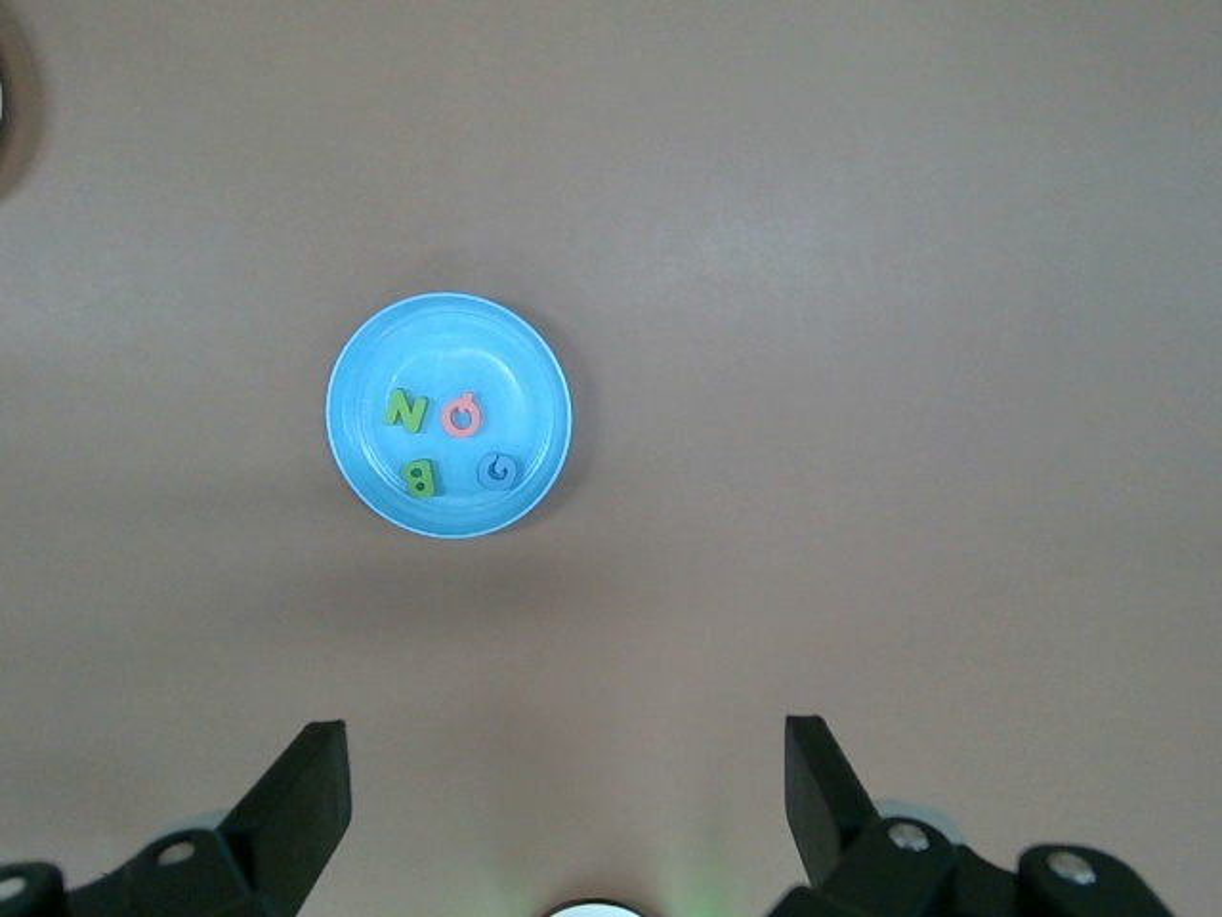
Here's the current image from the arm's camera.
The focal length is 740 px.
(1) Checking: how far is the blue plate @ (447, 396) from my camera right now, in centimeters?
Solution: 61.1 cm
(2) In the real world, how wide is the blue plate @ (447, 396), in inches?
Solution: 7.8 in
